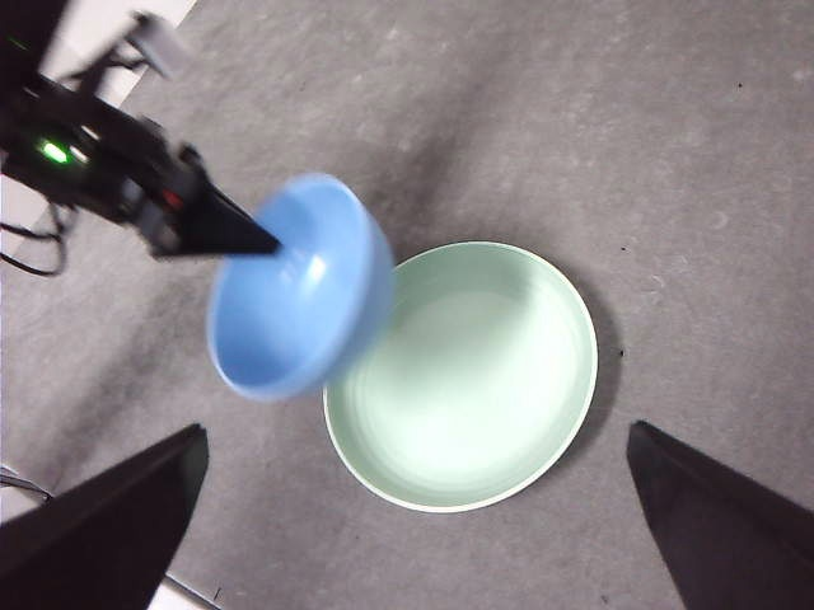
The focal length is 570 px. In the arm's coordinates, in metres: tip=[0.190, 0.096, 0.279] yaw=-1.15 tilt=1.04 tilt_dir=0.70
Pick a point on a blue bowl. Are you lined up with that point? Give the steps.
Blue bowl: pixel (295, 311)
Going straight down, the gripper lands at: (614, 599)
Gap right in the image ≈ -0.183 m
Gap up in the image ≈ 0.190 m
Image right, in the arm's axes = (cos(yaw), sin(yaw)) = (cos(-1.15), sin(-1.15)) = (0.408, -0.913)
Image up, in the arm's axes = (-sin(yaw), cos(yaw)) = (0.913, 0.408)
Move = gap right × image right + gap up × image up = -0.183 × (0.408, -0.913) + 0.190 × (0.913, 0.408) = (0.099, 0.245) m
Target = tip + move = (0.190, 0.096) + (0.099, 0.245) = (0.289, 0.341) m
Distance to move = √(0.099² + 0.245²) = 0.264 m
Lined up (within 0.02 m)? 0.264 ≥ 0.02, so no
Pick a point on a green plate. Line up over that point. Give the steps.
Green plate: pixel (464, 403)
Going straight down, the gripper lands at: (614, 599)
Gap right in the image ≈ -0.075 m
Gap up in the image ≈ 0.122 m
Image right, in the arm's axes = (cos(yaw), sin(yaw)) = (cos(-1.15), sin(-1.15)) = (0.408, -0.913)
Image up, in the arm's axes = (-sin(yaw), cos(yaw)) = (0.913, 0.408)
Move = gap right × image right + gap up × image up = -0.075 × (0.408, -0.913) + 0.122 × (0.913, 0.408) = (0.081, 0.118) m
Target = tip + move = (0.190, 0.096) + (0.081, 0.118) = (0.271, 0.214) m
Distance to move = √(0.081² + 0.118²) = 0.143 m
Already lined up (within 0.02 m)? 0.143 ≥ 0.02, so no
